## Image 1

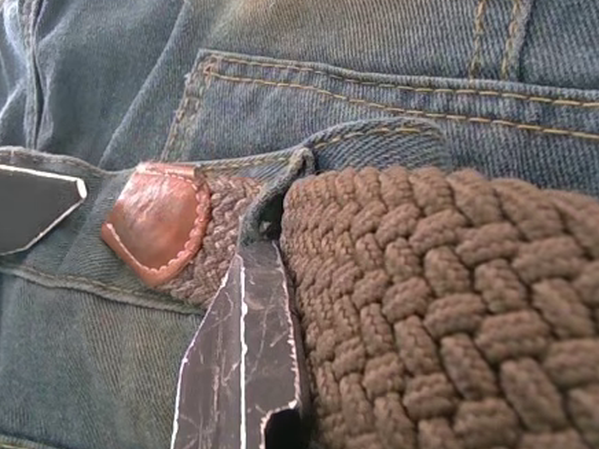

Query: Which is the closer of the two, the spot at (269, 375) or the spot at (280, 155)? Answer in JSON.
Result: {"value": "spot at (269, 375)"}
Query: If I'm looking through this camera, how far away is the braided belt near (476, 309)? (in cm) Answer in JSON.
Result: {"value_cm": 6.3}
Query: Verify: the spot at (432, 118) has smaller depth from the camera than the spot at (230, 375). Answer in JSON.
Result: {"value": false}
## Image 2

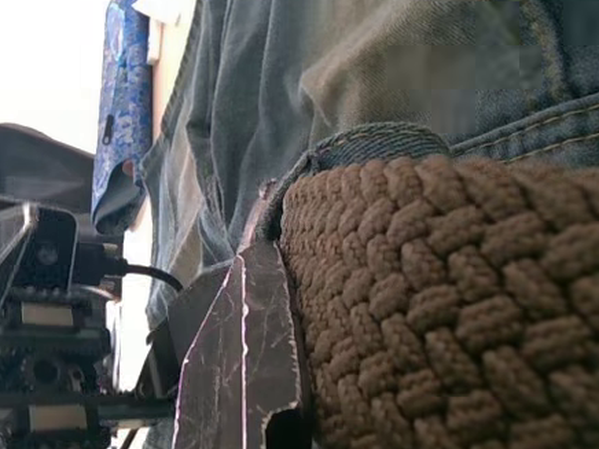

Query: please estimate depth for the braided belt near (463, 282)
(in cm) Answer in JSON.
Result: {"value_cm": 6.8}
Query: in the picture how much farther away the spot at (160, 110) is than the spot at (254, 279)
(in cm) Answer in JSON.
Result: {"value_cm": 52.6}
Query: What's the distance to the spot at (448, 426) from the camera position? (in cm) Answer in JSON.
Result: {"value_cm": 6.6}
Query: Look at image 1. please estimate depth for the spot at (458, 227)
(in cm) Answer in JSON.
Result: {"value_cm": 6.6}
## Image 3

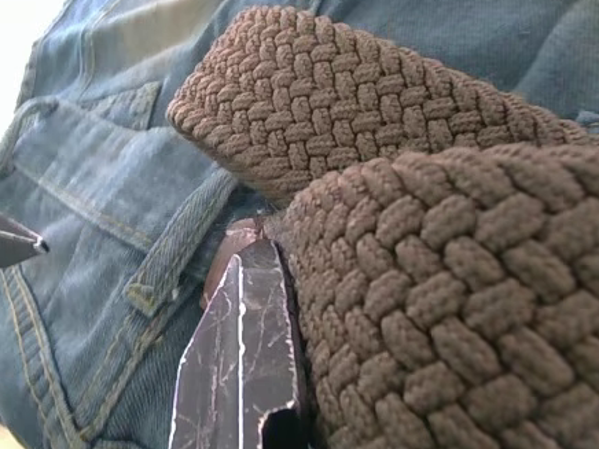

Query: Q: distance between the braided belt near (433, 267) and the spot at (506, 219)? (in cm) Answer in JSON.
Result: {"value_cm": 1.0}
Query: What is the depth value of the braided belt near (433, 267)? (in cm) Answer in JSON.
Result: {"value_cm": 6.4}
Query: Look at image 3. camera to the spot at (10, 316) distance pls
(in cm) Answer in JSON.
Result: {"value_cm": 23.3}
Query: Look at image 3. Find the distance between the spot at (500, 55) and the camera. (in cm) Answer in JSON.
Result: {"value_cm": 16.0}
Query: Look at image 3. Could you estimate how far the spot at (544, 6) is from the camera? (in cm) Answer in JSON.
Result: {"value_cm": 15.9}
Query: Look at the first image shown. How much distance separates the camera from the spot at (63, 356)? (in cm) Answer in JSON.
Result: {"value_cm": 15.8}
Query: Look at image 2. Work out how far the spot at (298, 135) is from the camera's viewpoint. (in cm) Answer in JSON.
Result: {"value_cm": 23.8}
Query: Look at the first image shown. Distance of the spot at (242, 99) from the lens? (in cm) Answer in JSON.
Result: {"value_cm": 15.3}
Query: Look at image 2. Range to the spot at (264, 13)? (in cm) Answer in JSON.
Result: {"value_cm": 29.0}
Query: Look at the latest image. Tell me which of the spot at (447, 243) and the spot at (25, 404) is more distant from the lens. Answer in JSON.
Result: {"value": "spot at (25, 404)"}
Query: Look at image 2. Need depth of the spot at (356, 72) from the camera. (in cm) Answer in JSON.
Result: {"value_cm": 18.4}
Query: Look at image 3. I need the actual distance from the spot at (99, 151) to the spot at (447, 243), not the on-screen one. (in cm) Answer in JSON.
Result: {"value_cm": 22.8}
